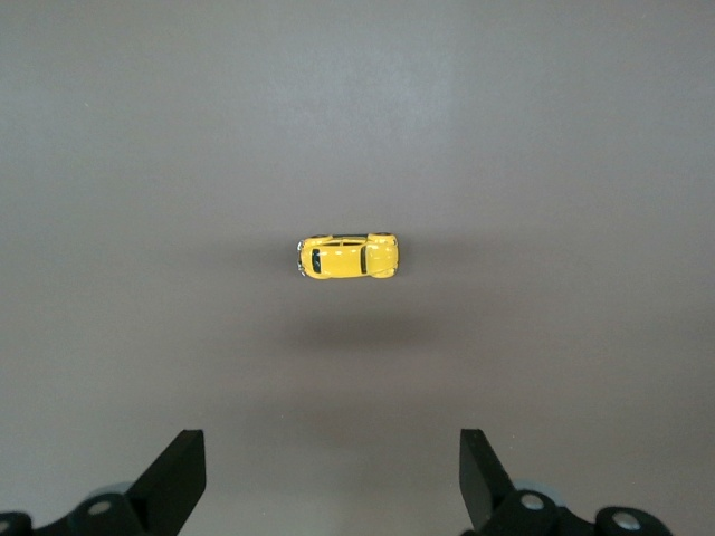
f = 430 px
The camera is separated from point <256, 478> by 22.0in.
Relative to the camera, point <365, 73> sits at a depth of 17.1in.
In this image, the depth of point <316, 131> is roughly 17.7in.
